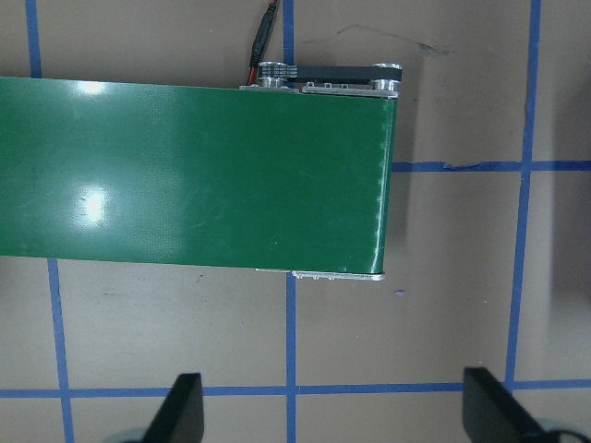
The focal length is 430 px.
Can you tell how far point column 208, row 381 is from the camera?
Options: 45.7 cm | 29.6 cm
45.7 cm
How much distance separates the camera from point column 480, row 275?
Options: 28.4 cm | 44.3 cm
44.3 cm
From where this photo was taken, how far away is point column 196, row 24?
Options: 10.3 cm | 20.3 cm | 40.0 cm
40.0 cm
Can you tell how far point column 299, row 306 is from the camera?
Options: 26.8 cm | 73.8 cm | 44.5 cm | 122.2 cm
44.5 cm
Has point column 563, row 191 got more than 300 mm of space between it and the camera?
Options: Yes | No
Yes
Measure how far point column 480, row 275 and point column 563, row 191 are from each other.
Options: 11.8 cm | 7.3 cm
11.8 cm
